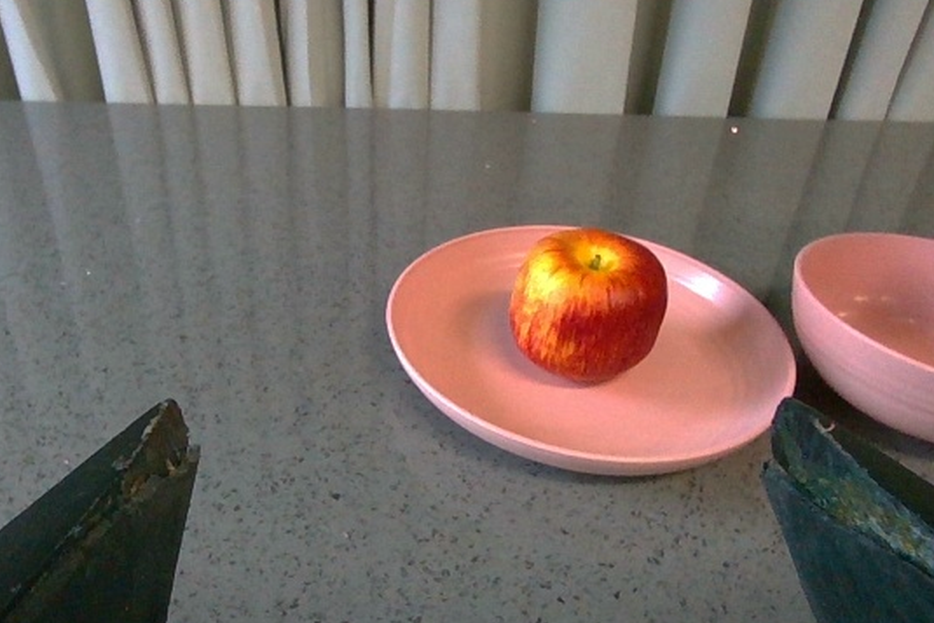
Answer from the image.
| Own-frame vertical TCP shift toward the plate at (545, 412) | down |
| closer to gripper tips (the apple, the bowl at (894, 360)) | the apple |
| lateral move to align with the plate | 56 mm right |
| jaw tips to the plate forward along the tool axis | 165 mm |
